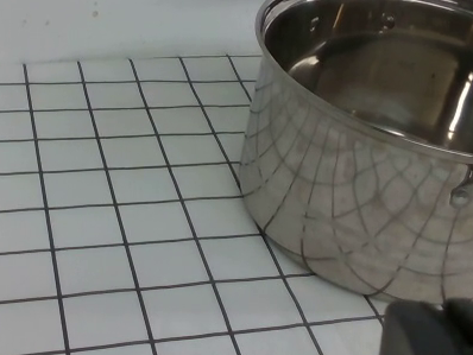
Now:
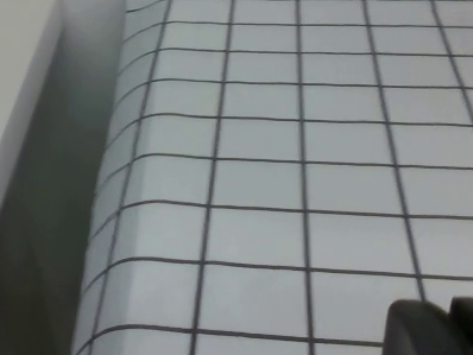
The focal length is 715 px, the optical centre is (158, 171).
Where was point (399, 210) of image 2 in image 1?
[55, 292]
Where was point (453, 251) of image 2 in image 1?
[95, 323]
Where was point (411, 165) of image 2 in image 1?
[65, 248]
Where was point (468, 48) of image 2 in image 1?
[112, 129]
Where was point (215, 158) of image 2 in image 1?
out of view
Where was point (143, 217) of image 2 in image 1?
out of view
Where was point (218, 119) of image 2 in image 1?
out of view
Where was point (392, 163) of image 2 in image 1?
[50, 247]
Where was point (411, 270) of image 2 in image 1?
[63, 347]
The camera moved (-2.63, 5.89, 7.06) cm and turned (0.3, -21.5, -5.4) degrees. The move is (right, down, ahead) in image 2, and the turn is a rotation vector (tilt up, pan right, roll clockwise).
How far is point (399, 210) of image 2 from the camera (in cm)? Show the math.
Same point in image 1: (55, 292)
Lens distortion: small
Without the rotation = (55, 292) rotated by (-0.3, 21.5, 5.4) degrees = (315, 300)
Parallax in y = 300 − 210 = 90 px
Pixels from centre = 300 − 171 = 129 px
Depth = (focal length × move down − pixels from centre × move ahead) / parallax = (715 × 5.89 − 129 × 7.06) / 90 = (4211.35 − 910.74) / 90 = 3300.61 / 90 = 36.7 cm
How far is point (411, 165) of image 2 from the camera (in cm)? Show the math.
Same point in image 1: (65, 248)
Lens distortion: small
Without the rotation = (65, 248) rotated by (-0.3, 21.5, 5.4) degrees = (330, 257)
Parallax in y = 257 − 165 = 92 px
Pixels from centre = 257 − 171 = 86 px
Depth = (focal length × move down − pixels from centre × move ahead) / parallax = (715 × 5.89 − 86 × 7.06) / 92 = (4211.35 − 607.16) / 92 = 3604.19 / 92 = 39.2 cm
